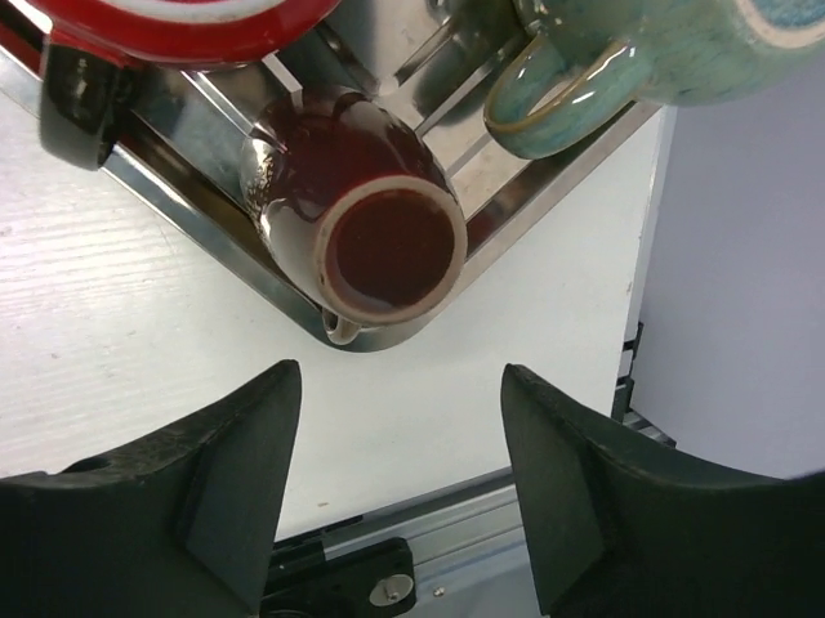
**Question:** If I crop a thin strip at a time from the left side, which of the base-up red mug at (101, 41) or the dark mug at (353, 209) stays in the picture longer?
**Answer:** the dark mug

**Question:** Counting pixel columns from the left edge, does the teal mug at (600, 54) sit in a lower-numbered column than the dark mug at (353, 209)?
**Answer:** no

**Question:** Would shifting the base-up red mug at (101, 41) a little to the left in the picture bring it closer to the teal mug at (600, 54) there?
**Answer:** no

